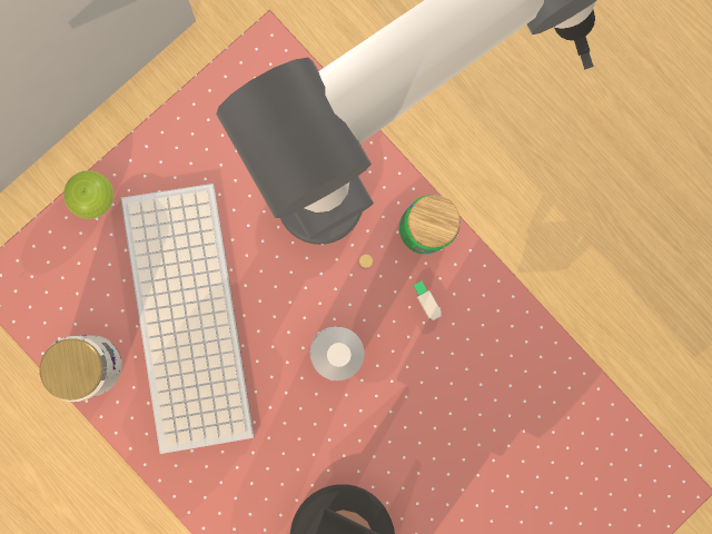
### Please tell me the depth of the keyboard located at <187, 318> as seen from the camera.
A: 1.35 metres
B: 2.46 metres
A

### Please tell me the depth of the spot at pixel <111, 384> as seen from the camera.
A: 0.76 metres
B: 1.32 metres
B

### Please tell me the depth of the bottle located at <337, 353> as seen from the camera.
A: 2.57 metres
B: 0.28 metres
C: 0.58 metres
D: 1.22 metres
D

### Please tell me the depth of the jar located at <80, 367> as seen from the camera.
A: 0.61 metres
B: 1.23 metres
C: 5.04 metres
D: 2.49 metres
B

